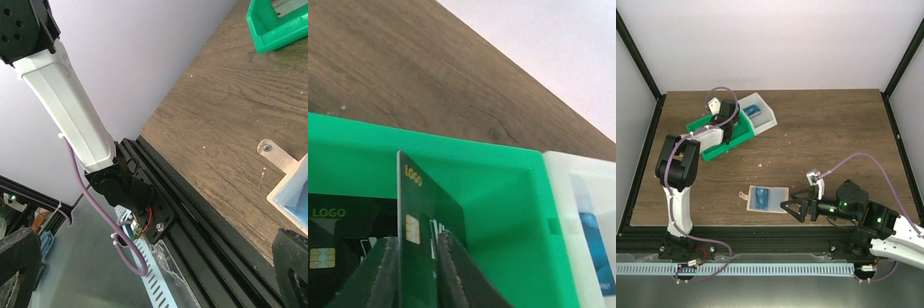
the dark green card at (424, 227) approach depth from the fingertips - 1.2 cm
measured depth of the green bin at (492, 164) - 13.6 cm
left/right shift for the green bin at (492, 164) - 3.3 cm to the right
